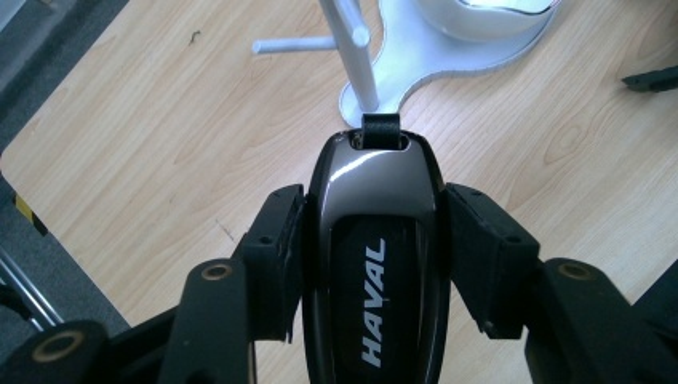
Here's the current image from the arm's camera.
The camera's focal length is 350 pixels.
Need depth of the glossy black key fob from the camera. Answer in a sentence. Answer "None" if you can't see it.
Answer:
The depth is 9.4 cm.
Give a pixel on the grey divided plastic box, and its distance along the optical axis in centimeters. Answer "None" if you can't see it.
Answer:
None
